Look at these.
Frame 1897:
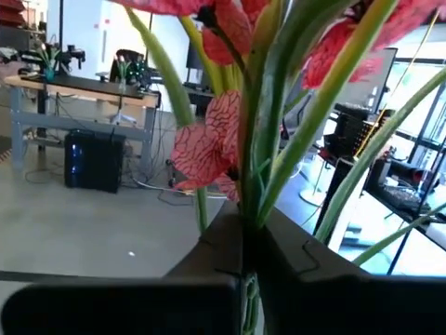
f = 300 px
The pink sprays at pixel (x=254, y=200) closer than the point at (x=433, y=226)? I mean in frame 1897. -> Yes
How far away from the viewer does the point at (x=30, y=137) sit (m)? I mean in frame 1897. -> Maybe 2.93 m.
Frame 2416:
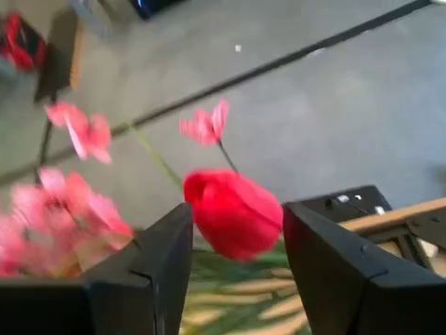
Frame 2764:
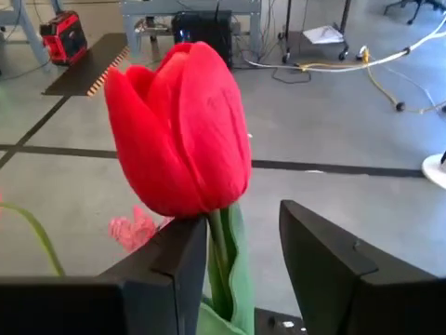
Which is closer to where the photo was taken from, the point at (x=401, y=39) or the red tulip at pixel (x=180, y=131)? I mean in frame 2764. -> The red tulip at pixel (x=180, y=131) is nearer the lens.
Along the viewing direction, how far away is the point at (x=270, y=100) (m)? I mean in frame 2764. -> Depth: 2.38 m.
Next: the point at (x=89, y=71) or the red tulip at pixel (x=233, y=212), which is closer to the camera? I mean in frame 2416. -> Pretty sure it's the red tulip at pixel (x=233, y=212).
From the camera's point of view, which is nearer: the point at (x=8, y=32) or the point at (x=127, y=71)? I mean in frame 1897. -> The nearer one is the point at (x=127, y=71).
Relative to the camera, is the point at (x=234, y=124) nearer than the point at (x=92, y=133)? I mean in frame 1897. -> Yes
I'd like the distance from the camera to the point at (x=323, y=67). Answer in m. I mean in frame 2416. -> Estimated at 1.62 m.
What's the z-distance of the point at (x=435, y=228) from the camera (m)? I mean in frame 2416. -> Depth: 0.35 m.
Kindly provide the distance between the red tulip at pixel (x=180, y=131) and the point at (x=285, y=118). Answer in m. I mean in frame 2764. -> The distance is about 2.18 m.
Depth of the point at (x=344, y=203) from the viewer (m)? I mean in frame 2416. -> Maybe 0.49 m.
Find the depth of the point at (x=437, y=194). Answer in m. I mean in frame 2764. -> Close to 1.61 m.
